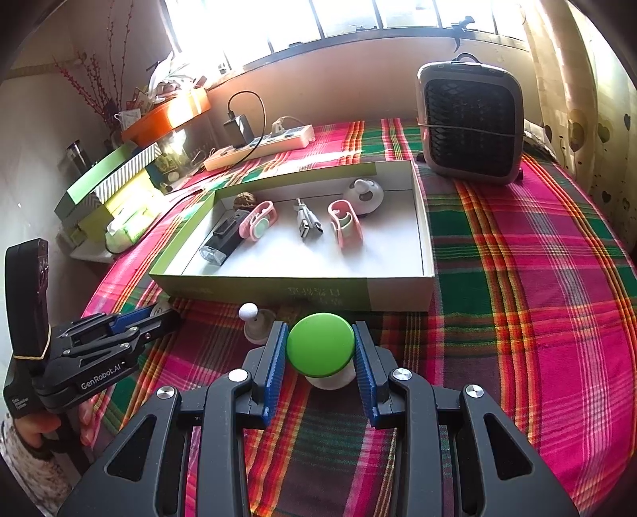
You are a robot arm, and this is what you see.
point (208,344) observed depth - 17.2 centimeters
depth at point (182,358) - 16.9 centimeters
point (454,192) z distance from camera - 21.8 centimeters
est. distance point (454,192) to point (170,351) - 31.2 centimeters
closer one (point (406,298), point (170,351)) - Point (406,298)
